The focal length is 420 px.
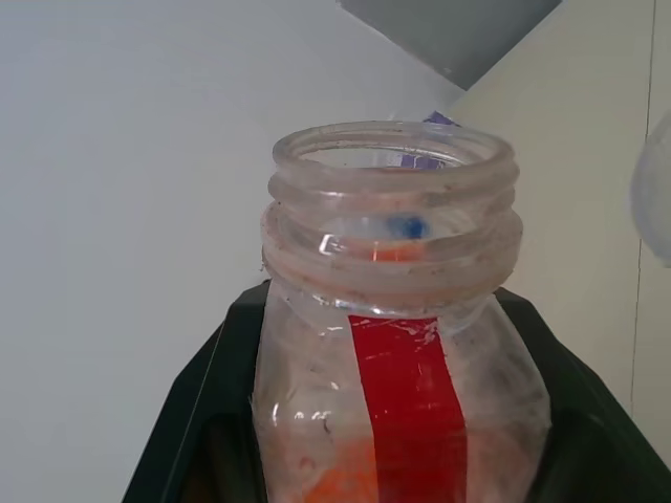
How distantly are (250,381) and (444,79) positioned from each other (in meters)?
0.876

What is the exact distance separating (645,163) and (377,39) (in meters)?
0.609

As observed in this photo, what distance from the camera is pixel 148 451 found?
0.057m

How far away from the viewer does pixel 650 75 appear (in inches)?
13.76

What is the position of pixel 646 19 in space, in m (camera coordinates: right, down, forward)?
(0.291, -0.221, 0.388)

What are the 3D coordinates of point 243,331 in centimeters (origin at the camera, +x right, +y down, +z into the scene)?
(-1.6, 1.3, 7.0)

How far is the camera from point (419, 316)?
6.4 cm

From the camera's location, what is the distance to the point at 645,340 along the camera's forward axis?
249 millimetres

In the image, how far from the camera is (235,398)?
2.41 inches

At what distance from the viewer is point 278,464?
62 mm

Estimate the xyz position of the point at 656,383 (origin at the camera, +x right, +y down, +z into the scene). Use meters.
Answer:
(0.180, 0.074, 0.232)

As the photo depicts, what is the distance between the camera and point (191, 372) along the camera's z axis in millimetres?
66

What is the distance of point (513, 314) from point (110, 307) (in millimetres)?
554

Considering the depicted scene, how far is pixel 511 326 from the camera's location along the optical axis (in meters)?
0.067

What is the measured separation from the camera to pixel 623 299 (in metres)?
0.275

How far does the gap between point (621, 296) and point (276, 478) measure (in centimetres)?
29.3
